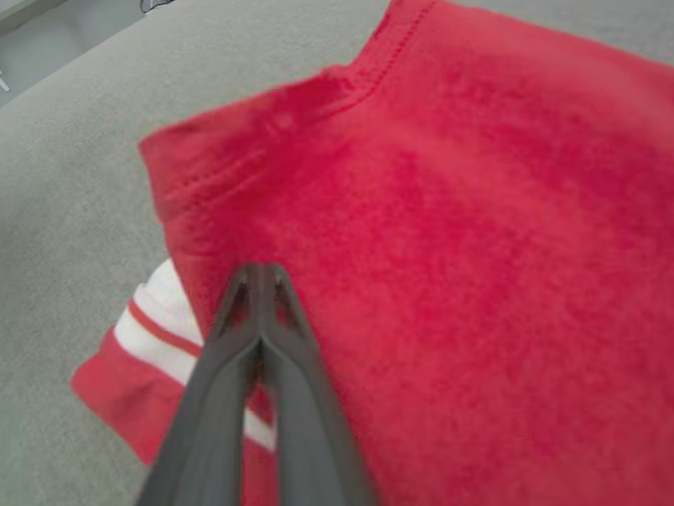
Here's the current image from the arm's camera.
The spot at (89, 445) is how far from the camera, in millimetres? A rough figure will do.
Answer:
113 millimeters
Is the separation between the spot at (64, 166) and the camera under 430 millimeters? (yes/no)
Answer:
yes
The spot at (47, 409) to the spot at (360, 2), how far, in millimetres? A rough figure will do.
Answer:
298 millimeters
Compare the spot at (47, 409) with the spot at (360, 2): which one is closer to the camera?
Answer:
the spot at (47, 409)
